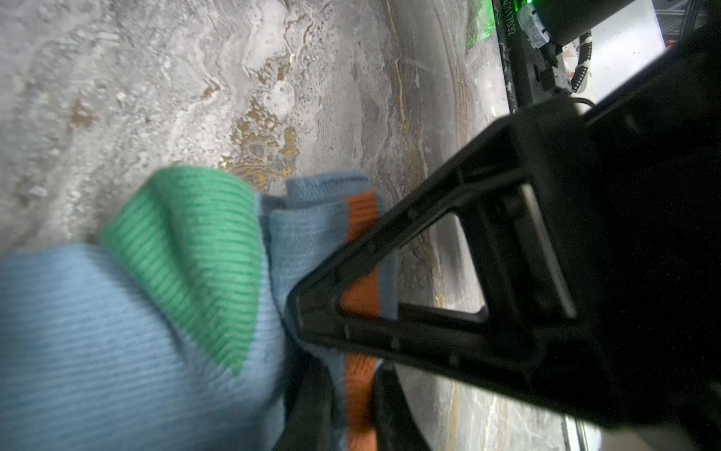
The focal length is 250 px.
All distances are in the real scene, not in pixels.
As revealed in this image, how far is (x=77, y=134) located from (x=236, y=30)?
64 millimetres

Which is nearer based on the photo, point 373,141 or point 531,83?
point 373,141

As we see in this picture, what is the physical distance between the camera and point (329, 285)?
78 mm

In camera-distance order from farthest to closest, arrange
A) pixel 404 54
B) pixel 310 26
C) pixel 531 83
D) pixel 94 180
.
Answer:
pixel 531 83 > pixel 404 54 > pixel 310 26 > pixel 94 180

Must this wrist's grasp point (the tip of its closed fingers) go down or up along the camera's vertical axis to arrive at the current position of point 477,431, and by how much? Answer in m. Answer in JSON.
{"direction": "down", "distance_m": 0.052}

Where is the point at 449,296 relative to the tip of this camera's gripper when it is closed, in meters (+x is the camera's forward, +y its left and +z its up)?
(0.039, -0.051, 0.010)

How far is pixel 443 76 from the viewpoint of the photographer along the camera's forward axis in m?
0.160

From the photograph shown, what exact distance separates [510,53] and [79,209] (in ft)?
0.875

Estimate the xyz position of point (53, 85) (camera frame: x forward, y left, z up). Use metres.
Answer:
(0.073, 0.087, 0.034)

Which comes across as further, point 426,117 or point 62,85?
point 426,117

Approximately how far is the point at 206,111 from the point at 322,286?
7.1 centimetres

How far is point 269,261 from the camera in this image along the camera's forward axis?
83 millimetres

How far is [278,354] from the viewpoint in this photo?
0.079m

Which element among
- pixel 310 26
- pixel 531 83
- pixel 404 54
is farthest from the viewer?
pixel 531 83

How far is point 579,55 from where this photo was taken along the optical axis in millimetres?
252

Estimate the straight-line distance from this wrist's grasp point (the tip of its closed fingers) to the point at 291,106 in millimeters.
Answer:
97

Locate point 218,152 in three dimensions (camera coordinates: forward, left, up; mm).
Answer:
(91, 49, 20)

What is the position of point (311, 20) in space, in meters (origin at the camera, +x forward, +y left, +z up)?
(0.119, 0.020, 0.084)

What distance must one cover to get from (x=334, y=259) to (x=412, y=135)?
3.53 inches

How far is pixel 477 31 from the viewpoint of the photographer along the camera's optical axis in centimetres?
18.8

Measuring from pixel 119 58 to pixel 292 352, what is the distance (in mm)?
105

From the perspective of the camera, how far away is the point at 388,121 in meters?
0.132

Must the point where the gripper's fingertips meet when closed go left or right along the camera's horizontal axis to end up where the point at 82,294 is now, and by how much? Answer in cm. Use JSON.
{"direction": "left", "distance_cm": 6.7}

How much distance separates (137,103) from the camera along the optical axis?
82 mm

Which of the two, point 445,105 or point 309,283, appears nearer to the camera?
point 309,283

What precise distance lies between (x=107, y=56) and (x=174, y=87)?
18mm

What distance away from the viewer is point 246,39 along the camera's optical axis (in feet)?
0.336
